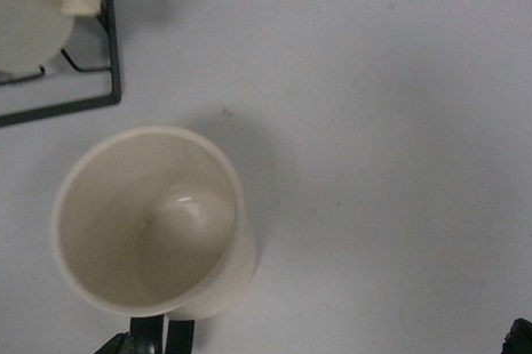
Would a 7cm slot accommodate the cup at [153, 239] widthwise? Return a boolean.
false
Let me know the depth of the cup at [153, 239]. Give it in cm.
The cup at [153, 239] sits about 29.7cm away.
